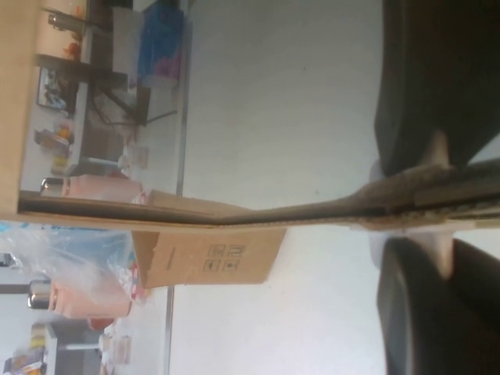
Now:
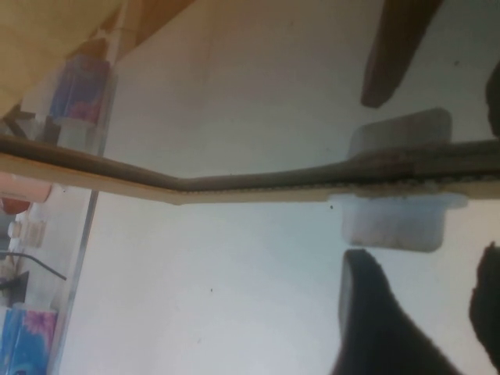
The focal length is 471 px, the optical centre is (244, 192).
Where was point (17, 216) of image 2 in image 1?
[105, 329]
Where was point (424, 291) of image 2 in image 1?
out of view
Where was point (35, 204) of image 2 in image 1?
[119, 318]
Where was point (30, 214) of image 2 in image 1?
[116, 327]
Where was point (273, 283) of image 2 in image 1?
out of view
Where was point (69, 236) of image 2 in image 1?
[152, 358]
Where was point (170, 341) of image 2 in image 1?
out of view
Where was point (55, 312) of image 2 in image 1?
out of view
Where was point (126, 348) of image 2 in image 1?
out of view
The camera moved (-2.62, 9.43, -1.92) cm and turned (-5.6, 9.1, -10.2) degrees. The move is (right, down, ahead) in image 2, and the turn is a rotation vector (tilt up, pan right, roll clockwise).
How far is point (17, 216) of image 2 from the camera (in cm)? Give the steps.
In image 1: (105, 329)
Lens distortion: small
With the camera's turn undone = (105, 329) rotated by (5.6, -9.1, 10.2) degrees = (4, 253)
Parallax in y = 253 − 216 = 37 px
Pixels from centre = 253 − 192 = 61 px
Depth = (focal length × move down − pixels from centre × move ahead) ÷ parallax = (471 × 9.43 − 61 × (-1.92)) ÷ 37 = (4441.53 − (-117.12)) ÷ 37 = 4558.65 ÷ 37 = 123.2 cm
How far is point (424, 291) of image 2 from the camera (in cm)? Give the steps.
In image 1: out of view, so can't triangulate
Depth by eye ≈ 28.7 cm
